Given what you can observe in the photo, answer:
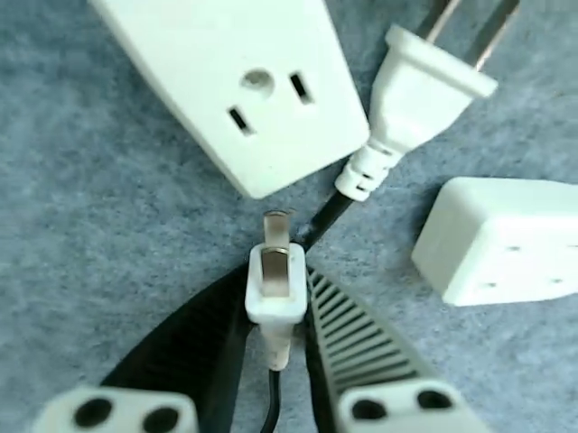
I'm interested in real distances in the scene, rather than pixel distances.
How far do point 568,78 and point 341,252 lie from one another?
0.256ft

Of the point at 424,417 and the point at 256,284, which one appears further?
the point at 256,284

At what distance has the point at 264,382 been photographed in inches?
6.42

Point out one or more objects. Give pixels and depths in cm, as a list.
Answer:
- white outlet block [245,90]: 7.5 cm
- white two-prong plug [273,290]: 10.8 cm

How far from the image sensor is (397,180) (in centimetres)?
11.9

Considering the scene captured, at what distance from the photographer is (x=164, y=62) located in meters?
0.069

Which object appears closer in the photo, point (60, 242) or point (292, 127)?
point (292, 127)

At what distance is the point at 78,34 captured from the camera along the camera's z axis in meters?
0.093

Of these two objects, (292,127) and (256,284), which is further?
(256,284)

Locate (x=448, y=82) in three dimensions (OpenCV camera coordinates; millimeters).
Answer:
(37, -32, 95)

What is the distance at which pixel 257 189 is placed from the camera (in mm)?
91

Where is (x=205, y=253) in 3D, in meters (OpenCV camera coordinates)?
(-0.027, 0.011, 0.128)

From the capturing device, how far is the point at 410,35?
9.0 cm

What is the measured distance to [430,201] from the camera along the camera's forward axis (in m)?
0.125

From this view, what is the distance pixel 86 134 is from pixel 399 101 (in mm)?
79

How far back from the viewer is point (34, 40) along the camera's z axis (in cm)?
9.3

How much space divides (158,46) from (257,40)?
0.054 ft
